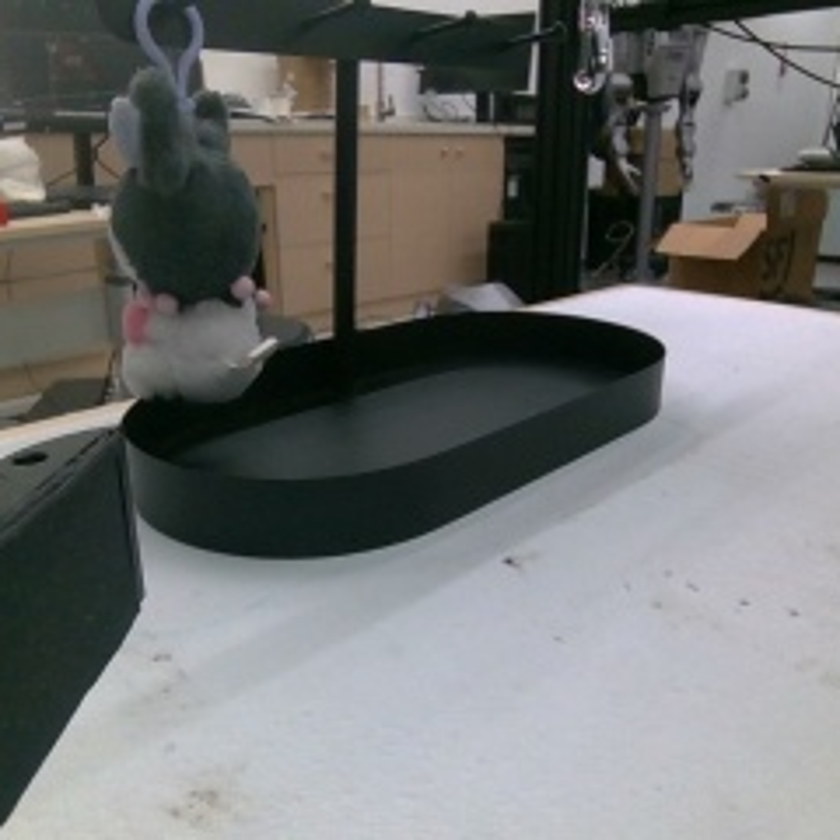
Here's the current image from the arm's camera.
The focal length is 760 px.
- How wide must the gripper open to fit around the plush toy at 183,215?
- about 5.6 cm
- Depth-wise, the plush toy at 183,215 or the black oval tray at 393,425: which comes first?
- the plush toy
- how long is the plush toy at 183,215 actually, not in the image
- about 12.0 cm
